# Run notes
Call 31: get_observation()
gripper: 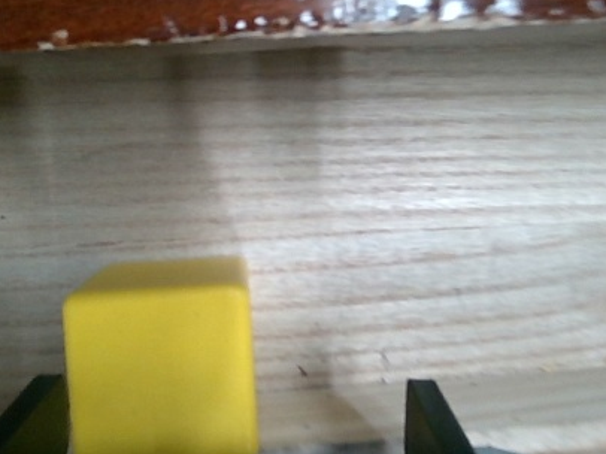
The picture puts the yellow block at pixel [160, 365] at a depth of 0.153 m.
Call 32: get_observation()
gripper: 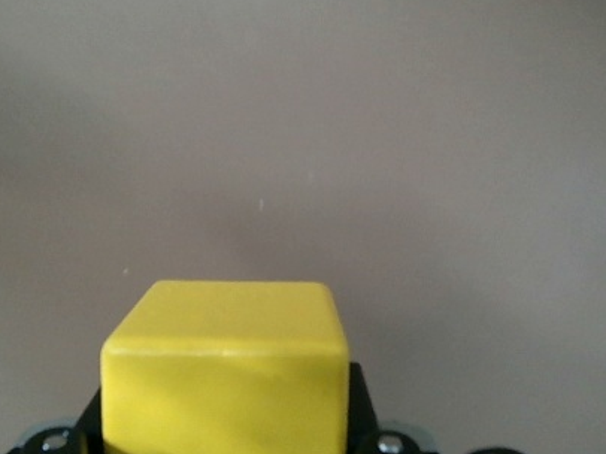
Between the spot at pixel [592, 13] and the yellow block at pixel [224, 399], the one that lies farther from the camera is the spot at pixel [592, 13].
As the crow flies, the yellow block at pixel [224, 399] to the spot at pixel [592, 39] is 0.306 m.
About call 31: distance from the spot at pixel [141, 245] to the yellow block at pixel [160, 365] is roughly 0.056 m
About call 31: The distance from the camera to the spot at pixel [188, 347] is 0.153 m.
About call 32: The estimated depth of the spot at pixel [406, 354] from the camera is 0.369 m.
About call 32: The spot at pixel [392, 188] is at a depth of 0.343 m.
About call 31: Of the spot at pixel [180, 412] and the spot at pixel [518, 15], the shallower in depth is the spot at pixel [518, 15].
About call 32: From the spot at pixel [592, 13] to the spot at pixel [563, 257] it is 0.143 m.
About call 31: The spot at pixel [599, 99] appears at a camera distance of 0.208 m.
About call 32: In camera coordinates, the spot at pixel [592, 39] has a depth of 0.323 m.
